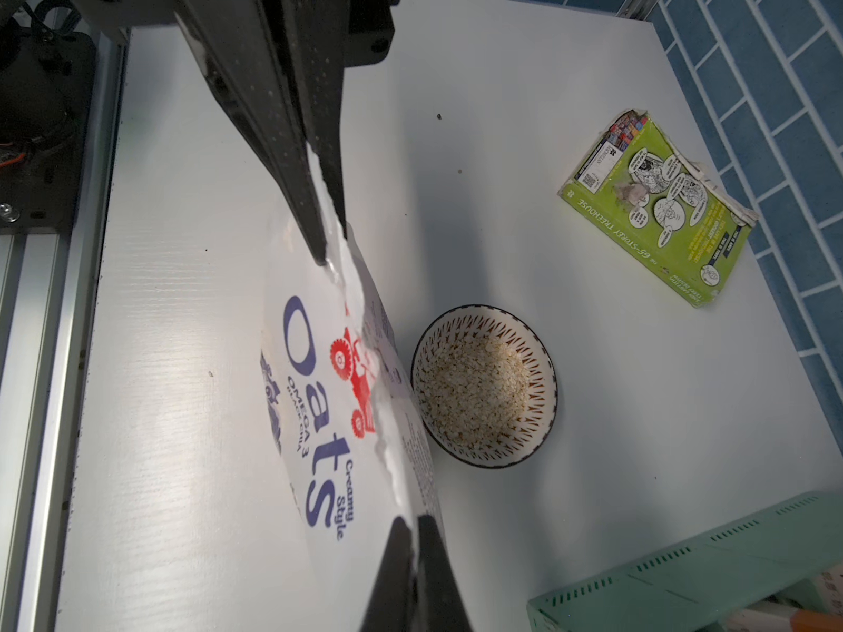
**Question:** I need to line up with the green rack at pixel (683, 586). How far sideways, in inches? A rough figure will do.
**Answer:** 8 to the right

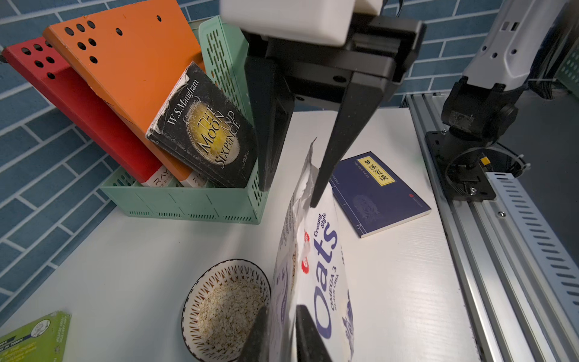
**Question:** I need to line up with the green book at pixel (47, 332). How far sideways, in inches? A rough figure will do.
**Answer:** 13 to the left

